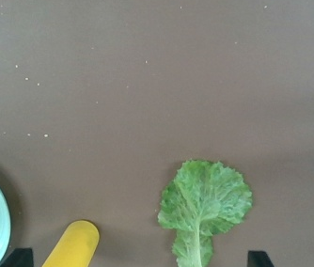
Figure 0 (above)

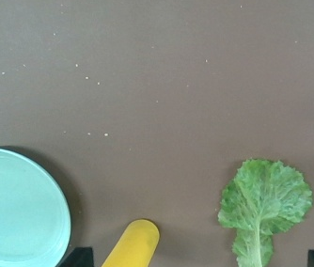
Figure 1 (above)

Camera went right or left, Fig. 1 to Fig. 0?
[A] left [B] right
[B]
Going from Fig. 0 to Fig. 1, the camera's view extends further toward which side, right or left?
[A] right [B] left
[B]
